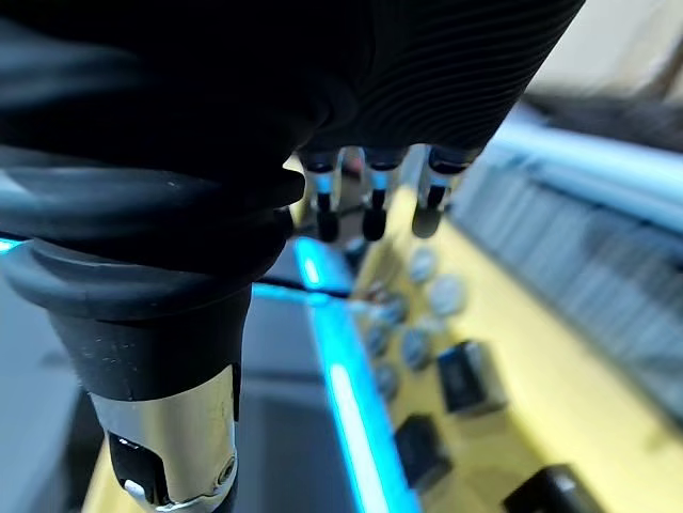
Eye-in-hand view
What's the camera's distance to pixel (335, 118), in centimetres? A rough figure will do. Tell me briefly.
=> In this image, the depth of pixel (335, 118) is roughly 7 cm.
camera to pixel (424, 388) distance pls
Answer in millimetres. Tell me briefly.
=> In camera coordinates, pixel (424, 388) has a depth of 637 mm.
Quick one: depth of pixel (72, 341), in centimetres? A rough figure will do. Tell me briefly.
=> Measured from the camera, pixel (72, 341) is 6 cm away.
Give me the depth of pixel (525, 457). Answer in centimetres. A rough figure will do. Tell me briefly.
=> The estimated depth of pixel (525, 457) from the camera is 45 cm.
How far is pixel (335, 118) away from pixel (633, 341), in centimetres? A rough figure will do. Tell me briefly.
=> Measured in 3D, the distance from pixel (335, 118) to pixel (633, 341) is 65 cm.
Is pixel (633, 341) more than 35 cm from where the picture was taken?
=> yes
